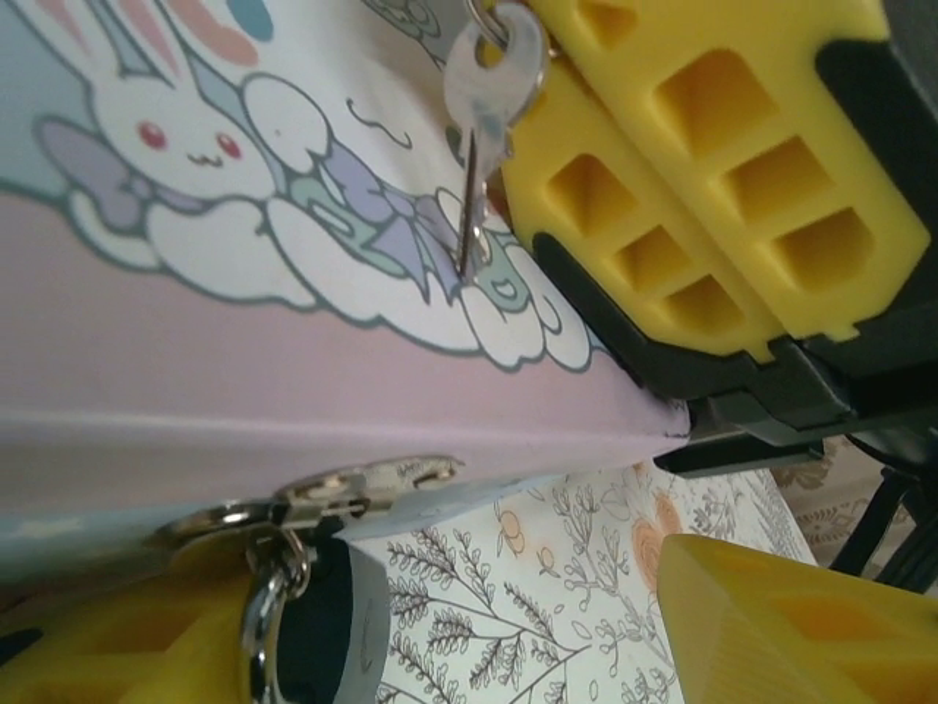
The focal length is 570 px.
From the fingertips, how would one move along the gripper's axes to arrive at the small silver key at (477, 132), in centimetres?
=> 0.1 centimeters left / 6.6 centimeters up / 0.2 centimeters forward.
